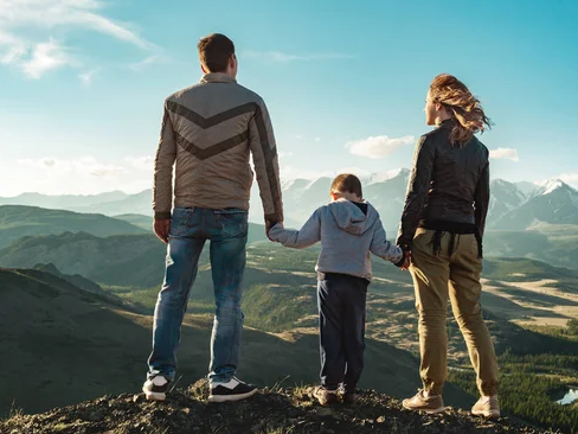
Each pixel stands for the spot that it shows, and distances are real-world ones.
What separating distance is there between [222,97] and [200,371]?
31.7m

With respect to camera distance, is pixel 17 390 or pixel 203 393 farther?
pixel 17 390

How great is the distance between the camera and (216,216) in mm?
6040

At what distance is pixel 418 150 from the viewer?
635 cm

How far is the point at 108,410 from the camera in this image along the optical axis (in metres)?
5.90

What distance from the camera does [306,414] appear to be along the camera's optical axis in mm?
5886

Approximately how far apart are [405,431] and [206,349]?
37.0 meters

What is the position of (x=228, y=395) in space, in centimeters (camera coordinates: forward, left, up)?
(608, 73, -212)

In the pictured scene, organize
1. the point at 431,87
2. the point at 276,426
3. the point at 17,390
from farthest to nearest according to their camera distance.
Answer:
the point at 17,390, the point at 431,87, the point at 276,426

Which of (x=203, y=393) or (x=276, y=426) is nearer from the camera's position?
(x=276, y=426)

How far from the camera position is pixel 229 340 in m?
6.04

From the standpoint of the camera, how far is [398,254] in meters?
6.20

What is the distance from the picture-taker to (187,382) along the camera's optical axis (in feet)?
105

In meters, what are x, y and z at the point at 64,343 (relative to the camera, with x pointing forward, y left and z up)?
(32.06, 14.04, -7.89)

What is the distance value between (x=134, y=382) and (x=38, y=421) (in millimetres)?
25288

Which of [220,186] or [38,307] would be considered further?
[38,307]

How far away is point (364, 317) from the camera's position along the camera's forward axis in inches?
247

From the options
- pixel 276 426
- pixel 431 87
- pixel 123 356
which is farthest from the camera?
pixel 123 356

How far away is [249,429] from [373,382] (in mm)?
40585

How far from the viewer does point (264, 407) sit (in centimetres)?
611

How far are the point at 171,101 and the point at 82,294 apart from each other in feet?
170

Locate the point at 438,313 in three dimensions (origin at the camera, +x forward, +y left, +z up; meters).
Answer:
(6.22, -1.84, -1.18)

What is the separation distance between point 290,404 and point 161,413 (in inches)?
60.3
